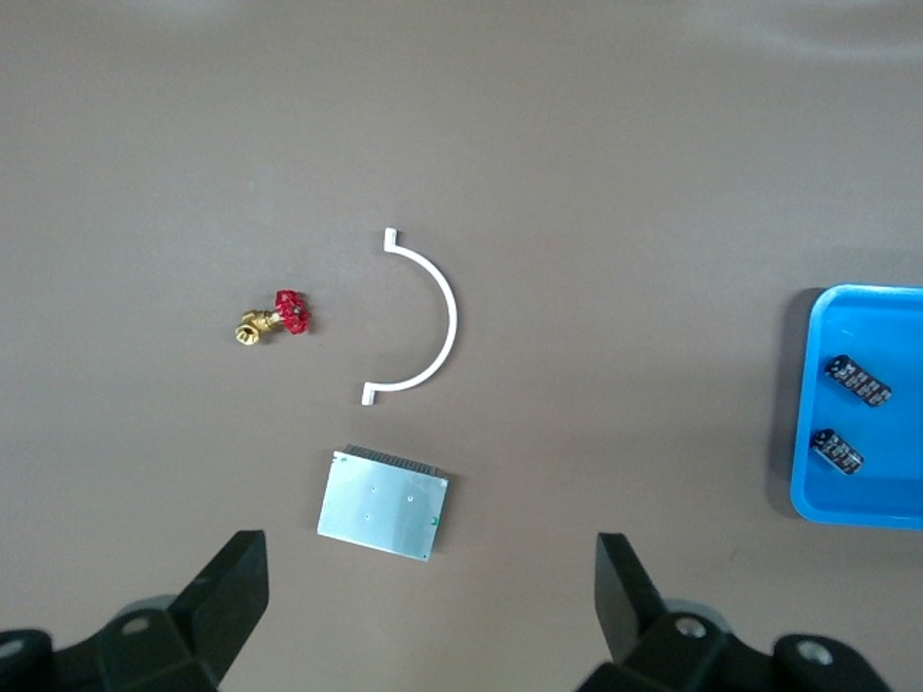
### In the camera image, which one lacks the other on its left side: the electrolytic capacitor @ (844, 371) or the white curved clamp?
the white curved clamp

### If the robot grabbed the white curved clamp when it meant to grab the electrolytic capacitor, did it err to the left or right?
left

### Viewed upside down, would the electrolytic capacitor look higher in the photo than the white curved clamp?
yes

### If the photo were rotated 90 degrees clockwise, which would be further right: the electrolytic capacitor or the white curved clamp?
the white curved clamp

